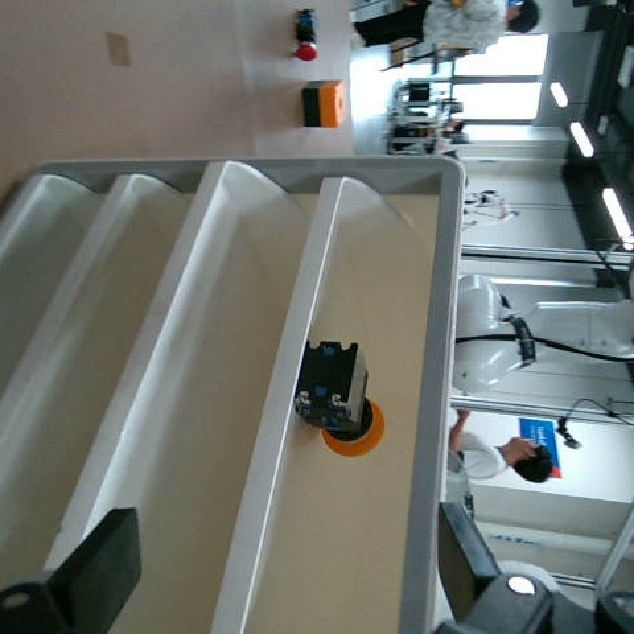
fingertip-to-orange-capped button located at column 341, row 404 distance (mm)	71
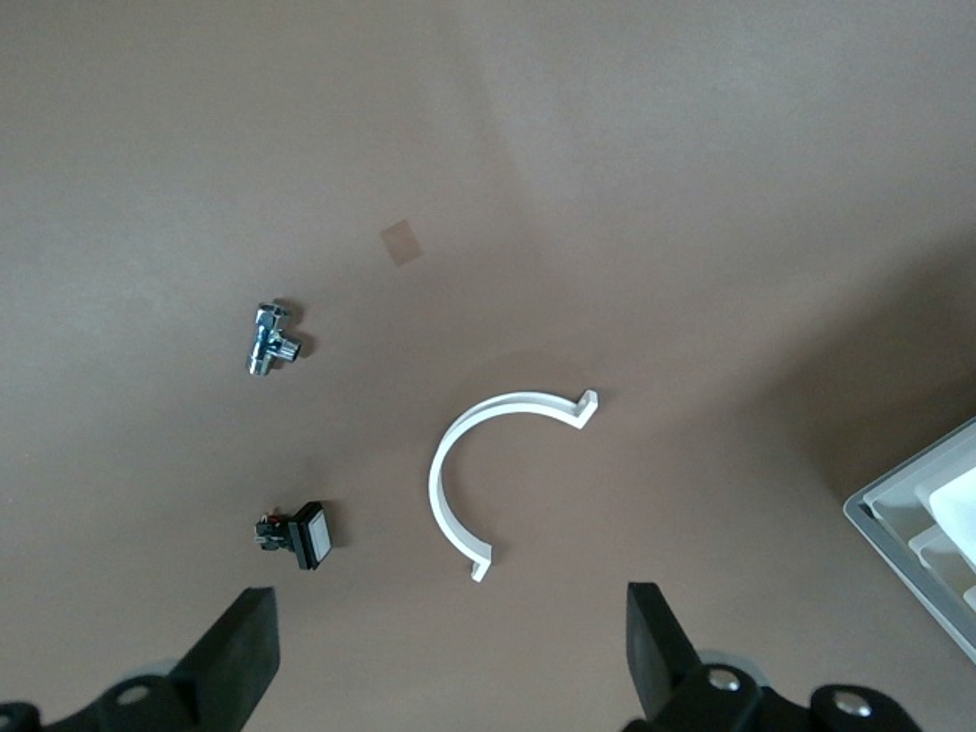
fingertip-to-black square switch located at column 301, row 537 distance (mm)	376
